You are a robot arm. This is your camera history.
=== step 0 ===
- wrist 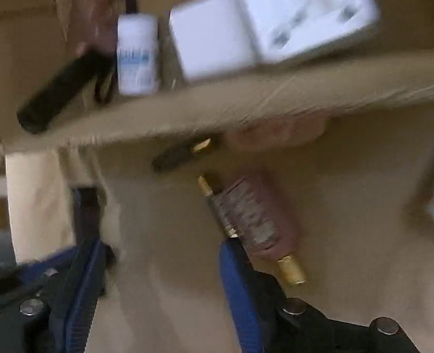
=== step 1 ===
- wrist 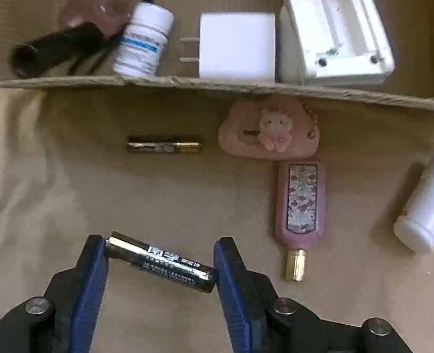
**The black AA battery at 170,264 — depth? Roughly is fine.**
114 millimetres

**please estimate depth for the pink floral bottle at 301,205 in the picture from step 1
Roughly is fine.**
167 millimetres

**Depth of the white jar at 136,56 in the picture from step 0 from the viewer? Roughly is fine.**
174 millimetres

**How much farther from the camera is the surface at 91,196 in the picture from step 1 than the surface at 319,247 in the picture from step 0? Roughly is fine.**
46 millimetres

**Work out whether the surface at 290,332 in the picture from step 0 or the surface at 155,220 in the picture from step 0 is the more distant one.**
the surface at 155,220 in the picture from step 0

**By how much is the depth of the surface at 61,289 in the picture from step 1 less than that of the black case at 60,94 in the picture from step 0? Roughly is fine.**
92 millimetres

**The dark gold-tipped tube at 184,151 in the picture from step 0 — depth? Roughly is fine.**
184 millimetres

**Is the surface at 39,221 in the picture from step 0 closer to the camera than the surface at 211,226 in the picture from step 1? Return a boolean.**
false

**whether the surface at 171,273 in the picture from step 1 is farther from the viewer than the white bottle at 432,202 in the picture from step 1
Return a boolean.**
false

